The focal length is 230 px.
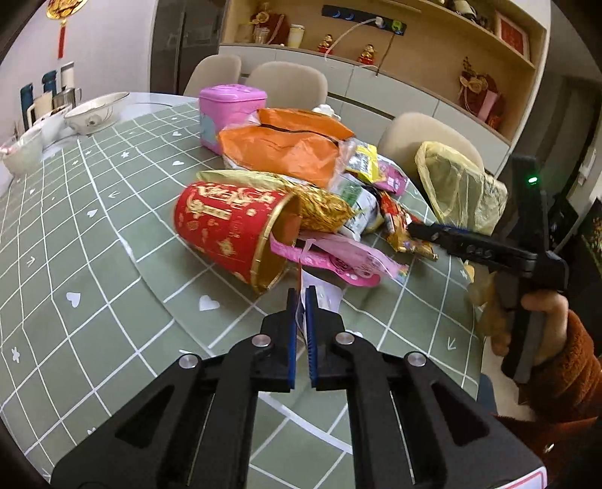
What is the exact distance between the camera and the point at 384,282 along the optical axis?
0.201m

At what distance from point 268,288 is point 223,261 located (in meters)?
0.045

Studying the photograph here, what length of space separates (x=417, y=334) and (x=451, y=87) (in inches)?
53.27

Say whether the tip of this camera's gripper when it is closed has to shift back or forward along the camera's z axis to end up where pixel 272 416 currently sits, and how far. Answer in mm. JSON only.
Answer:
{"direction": "back", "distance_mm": 21}

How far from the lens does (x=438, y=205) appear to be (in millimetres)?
381

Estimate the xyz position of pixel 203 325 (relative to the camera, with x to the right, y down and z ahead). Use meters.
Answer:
(-0.066, 0.059, 0.142)

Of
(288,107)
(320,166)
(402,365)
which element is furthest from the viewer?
(288,107)

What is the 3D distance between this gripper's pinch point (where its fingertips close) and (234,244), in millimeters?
51

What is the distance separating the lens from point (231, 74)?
0.948m

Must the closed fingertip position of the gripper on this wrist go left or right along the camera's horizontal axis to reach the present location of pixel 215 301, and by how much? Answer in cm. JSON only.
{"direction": "left", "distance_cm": 6.1}

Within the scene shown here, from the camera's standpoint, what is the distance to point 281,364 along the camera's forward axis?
0.070 metres

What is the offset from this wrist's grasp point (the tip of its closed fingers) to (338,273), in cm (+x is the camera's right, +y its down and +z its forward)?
(3.2, -0.8, 5.0)

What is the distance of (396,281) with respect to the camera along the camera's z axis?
204mm

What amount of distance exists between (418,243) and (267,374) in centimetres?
20.7

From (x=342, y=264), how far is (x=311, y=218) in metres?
0.045

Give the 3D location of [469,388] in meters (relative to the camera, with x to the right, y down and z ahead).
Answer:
(0.155, 0.135, 0.132)

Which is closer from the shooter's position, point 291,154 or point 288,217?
point 288,217

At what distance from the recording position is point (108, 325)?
116 mm

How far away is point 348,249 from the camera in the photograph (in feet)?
0.584

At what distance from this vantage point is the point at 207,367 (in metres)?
0.067

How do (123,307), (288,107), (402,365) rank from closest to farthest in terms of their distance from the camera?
(402,365) < (123,307) < (288,107)

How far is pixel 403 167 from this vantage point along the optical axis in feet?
1.566

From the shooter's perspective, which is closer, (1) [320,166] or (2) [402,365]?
(2) [402,365]

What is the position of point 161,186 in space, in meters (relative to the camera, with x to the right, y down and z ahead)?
(-0.161, -0.062, 0.232)

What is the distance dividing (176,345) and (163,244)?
0.092 m

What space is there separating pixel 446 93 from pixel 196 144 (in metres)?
1.301

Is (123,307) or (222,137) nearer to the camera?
(123,307)
